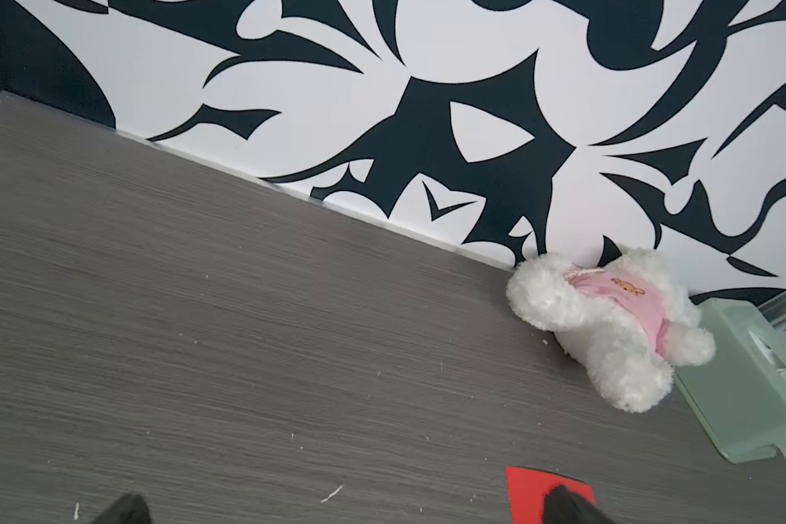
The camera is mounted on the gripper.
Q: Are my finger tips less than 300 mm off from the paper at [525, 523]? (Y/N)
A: N
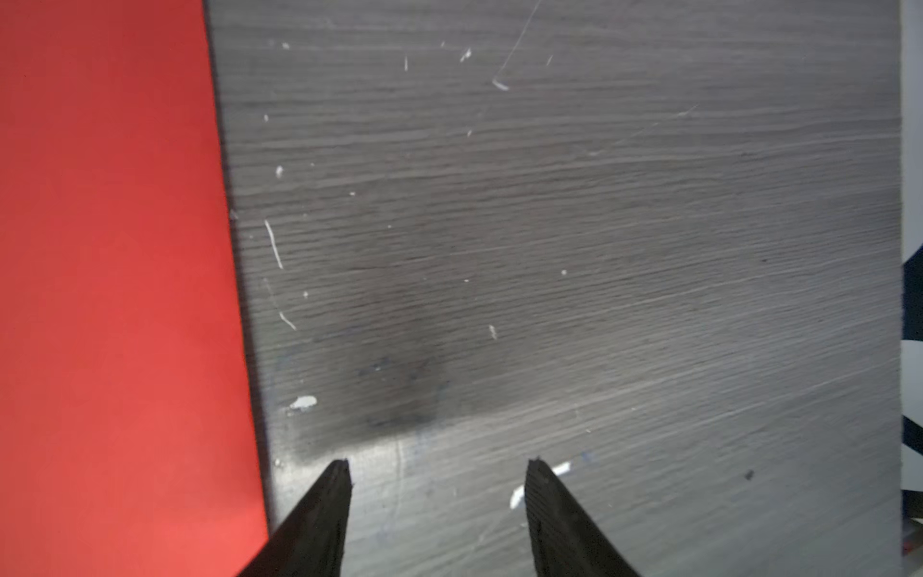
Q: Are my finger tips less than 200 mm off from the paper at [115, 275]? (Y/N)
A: Y
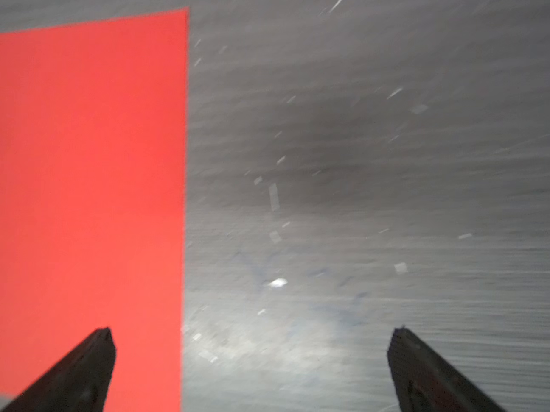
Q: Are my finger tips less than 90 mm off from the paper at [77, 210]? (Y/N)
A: N
